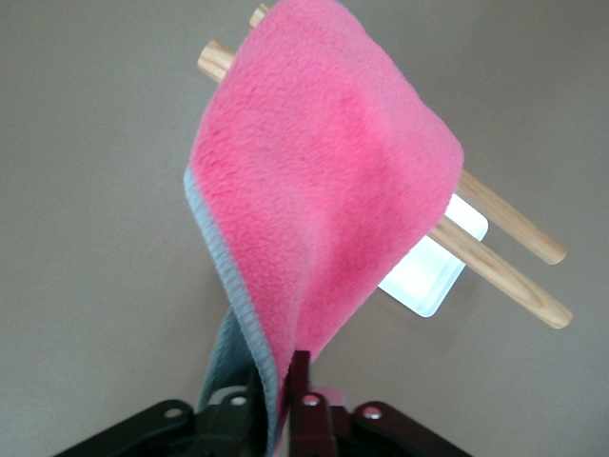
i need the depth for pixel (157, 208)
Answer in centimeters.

28.8 centimeters.

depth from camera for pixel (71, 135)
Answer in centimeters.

27.5 centimeters.

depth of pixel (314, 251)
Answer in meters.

0.151 meters.

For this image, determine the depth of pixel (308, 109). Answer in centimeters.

15.3 centimeters.

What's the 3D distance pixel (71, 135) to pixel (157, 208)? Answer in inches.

3.2 inches.

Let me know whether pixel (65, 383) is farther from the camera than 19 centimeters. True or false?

True.

